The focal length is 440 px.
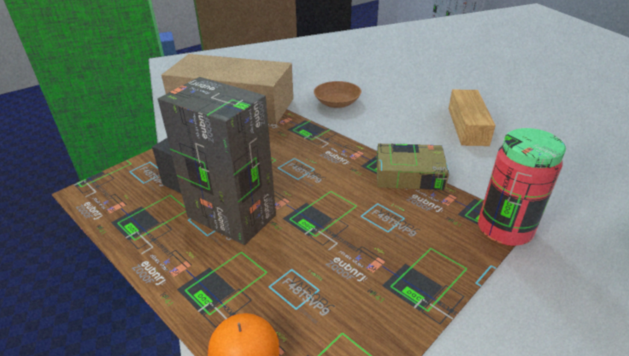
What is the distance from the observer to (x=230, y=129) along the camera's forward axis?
44.0 cm

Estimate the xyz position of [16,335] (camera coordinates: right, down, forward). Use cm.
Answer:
(-99.9, 53.0, 143.7)

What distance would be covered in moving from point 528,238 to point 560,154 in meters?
0.113

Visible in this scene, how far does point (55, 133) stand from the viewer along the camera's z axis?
249.7 cm

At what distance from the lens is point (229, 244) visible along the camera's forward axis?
0.535m

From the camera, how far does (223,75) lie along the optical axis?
759 mm

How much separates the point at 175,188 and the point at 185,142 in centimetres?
15.0

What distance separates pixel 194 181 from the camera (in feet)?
1.702

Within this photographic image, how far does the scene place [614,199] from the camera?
0.599 meters

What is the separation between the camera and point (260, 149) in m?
0.496

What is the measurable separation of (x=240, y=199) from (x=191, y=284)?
11.0 centimetres

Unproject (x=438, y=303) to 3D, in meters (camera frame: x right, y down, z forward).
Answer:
(0.129, 0.131, 0.464)

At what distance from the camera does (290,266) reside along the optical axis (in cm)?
50.6

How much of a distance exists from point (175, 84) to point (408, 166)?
1.420 ft

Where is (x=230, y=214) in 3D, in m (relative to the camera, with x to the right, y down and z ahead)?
(-0.099, 0.043, 0.514)

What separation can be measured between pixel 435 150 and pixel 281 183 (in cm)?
22.5

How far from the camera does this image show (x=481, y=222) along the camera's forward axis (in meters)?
0.540
